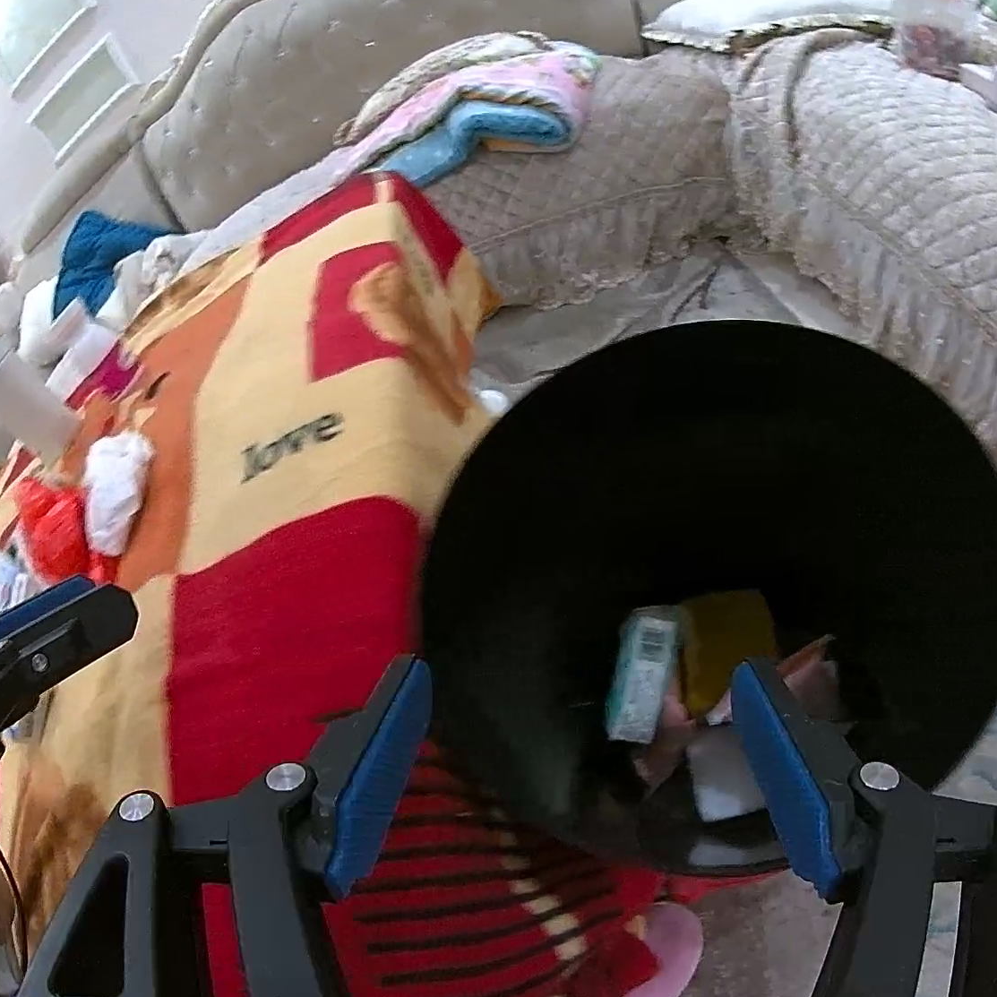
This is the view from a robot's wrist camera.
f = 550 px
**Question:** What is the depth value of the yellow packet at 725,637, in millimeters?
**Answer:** Maybe 329 mm.

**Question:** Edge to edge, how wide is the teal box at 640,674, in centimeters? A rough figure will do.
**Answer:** I'd put it at 4 cm.

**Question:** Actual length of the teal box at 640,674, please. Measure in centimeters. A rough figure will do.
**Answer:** 8 cm, roughly.

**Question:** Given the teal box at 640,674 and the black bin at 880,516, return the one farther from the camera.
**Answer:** My answer is the teal box.

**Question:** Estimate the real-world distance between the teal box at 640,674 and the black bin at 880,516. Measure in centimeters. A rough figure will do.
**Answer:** The distance is about 16 cm.

